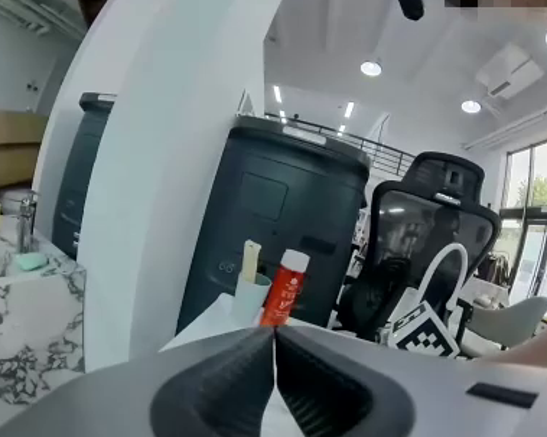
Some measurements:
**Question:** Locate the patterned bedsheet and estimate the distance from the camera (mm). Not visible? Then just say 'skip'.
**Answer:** skip

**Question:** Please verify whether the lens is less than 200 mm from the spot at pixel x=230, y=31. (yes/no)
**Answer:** No

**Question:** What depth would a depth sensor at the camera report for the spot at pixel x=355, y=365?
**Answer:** About 67 mm

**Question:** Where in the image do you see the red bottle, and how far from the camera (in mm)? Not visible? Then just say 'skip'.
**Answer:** x=285, y=283, 460 mm

